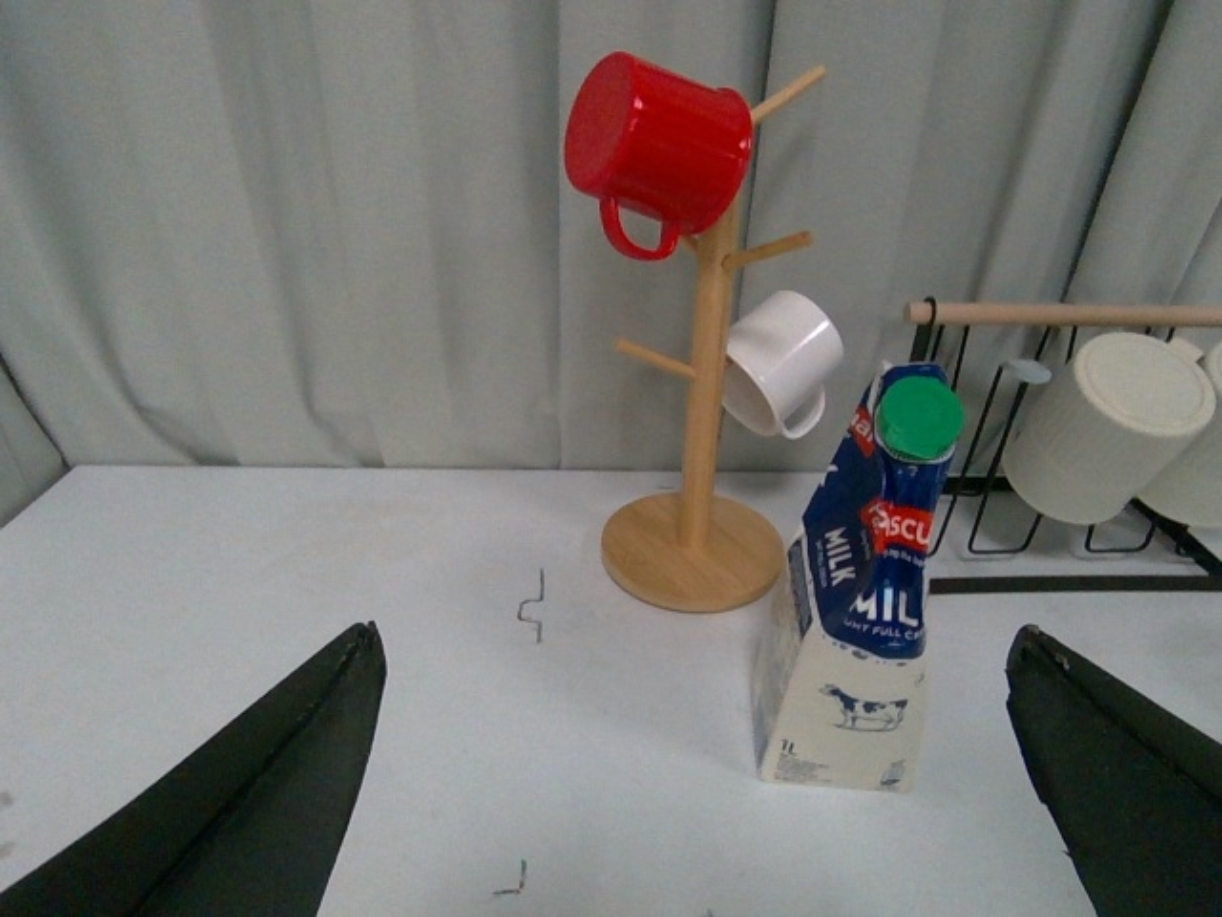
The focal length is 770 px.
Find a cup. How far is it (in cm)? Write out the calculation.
Pixel: (655, 142)
Edge pixels: (620, 251), (680, 78)
Size in the image = √((680 - 620)² + (251 - 78)²) = 183 px
True size ≈ 8.2 cm
Depth = focal length × true size / size in the image = 770 × 8.2 / 183 = 34.5 cm
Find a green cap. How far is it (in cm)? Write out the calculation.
Pixel: (919, 419)
Edge pixels: (883, 399), (956, 436)
Size in the image = √((956 - 883)² + (436 - 399)²) = 82 px
True size ≈ 2.9 cm
Depth = focal length × true size / size in the image = 770 × 2.9 / 82 = 27.2 cm
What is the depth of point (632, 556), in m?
0.513
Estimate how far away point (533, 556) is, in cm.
53.3
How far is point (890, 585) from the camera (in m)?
0.294
